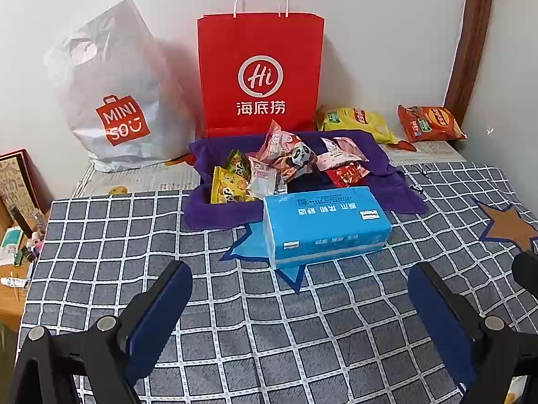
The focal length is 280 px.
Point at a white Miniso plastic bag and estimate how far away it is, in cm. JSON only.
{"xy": [119, 95], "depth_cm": 39.9}
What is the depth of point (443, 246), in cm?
39.2
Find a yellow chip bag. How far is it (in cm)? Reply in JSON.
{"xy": [341, 118], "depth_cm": 62.7}
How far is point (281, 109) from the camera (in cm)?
54.8
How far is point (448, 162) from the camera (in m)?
0.58
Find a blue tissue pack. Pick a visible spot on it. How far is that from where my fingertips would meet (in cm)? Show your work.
Where the fingertips would meet: at (298, 259), depth ~ 13.1 cm
Blue tissue pack: at (316, 226), depth ~ 34.1 cm
Ahead = object depth - fingertip depth = 34.1 - 13.1 = 21.0 cm
Right of the fingertips ~ 2.1 cm
Down from the fingertips ~ 1.5 cm
Straight-line distance = sqrt(ahead**2 + right**2 + down**2) = sqrt(21.0**2 + 2.1**2 + 1.5**2) = 21.2 cm
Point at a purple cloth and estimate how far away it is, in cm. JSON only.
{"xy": [385, 180], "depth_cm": 49.0}
